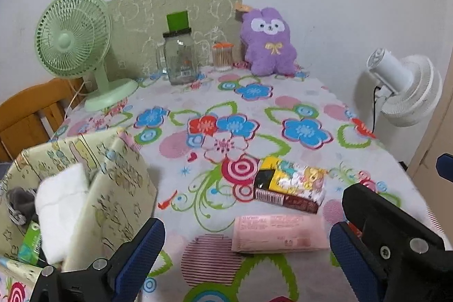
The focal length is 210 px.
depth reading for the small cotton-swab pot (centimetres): 52.5
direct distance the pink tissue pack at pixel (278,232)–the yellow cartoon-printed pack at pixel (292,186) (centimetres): 5.2
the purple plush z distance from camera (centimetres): 46.9
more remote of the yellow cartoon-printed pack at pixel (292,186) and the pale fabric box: yellow cartoon-printed pack
